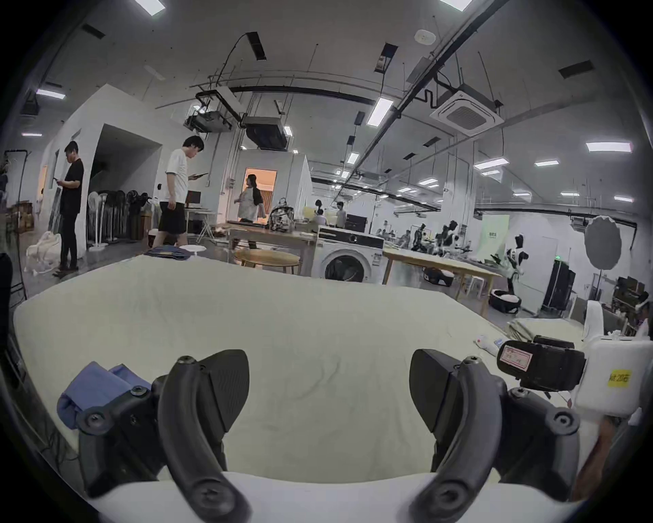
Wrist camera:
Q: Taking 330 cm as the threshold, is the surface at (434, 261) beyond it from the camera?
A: No
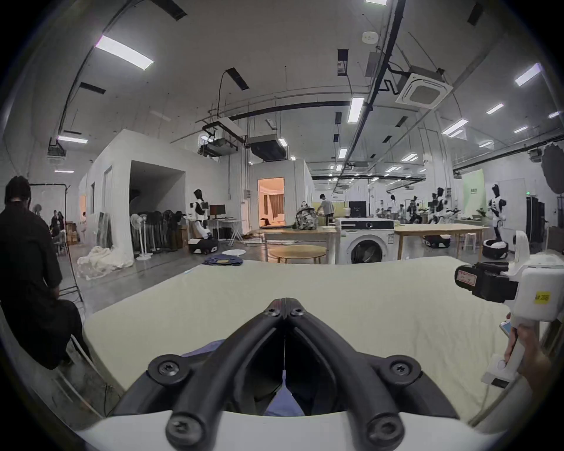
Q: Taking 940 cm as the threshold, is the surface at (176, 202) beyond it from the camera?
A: No
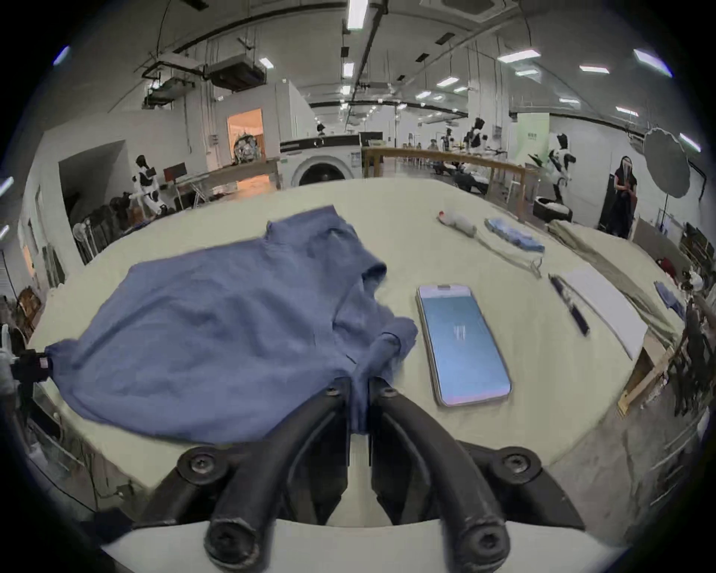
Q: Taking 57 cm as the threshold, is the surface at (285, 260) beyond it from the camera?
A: No
